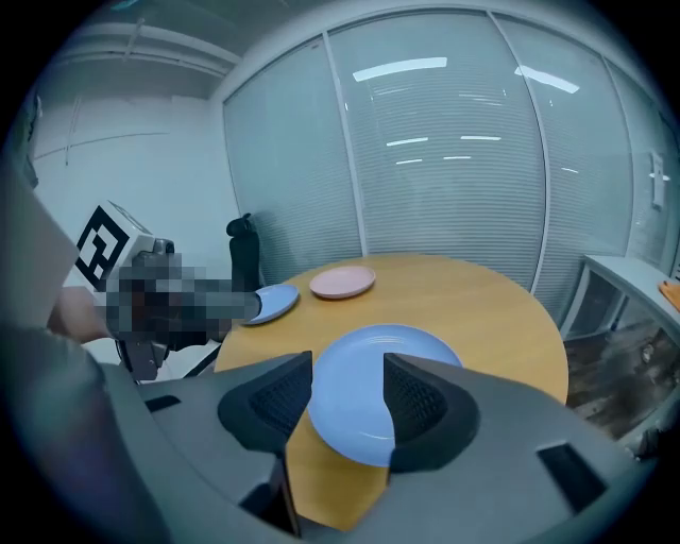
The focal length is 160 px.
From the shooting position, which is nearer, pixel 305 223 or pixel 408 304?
pixel 408 304

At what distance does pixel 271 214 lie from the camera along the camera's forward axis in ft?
4.463

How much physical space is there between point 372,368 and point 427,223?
0.931 m

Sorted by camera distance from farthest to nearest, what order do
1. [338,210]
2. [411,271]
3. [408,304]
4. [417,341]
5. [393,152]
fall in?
1. [338,210]
2. [393,152]
3. [411,271]
4. [408,304]
5. [417,341]

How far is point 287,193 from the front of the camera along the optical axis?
1221 mm

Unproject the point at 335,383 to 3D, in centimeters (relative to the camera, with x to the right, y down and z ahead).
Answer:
(-1.2, 22.6, 28.8)

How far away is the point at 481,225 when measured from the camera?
31.03 inches

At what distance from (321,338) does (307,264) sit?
1033 mm

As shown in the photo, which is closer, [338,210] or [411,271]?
[411,271]

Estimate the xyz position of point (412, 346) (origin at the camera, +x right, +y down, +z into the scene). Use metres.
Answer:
(0.169, 0.177, 0.339)

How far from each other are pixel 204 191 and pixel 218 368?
1767 mm

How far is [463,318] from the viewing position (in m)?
0.378

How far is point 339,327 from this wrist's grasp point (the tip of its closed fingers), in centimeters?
36.3

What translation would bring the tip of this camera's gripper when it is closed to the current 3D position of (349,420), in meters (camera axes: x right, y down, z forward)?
(0.021, 0.200, 0.109)

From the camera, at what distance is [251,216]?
4.828ft

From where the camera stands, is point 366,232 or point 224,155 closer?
point 366,232

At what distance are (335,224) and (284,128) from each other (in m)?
0.934

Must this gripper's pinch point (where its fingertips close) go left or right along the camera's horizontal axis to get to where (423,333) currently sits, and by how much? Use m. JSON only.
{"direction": "right", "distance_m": 0.206}

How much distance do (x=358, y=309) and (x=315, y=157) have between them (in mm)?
1112

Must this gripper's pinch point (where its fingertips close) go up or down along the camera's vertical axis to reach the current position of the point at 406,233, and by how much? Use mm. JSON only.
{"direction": "up", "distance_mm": 307}

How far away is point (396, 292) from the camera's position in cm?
57.7

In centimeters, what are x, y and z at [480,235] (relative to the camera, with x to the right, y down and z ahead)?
(87.8, -23.0, 81.0)

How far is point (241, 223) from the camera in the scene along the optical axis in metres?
1.346

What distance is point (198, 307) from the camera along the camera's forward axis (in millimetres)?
104

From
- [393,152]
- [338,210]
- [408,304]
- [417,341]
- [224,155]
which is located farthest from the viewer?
[224,155]

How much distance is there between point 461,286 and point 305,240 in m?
1.139

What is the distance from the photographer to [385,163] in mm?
882
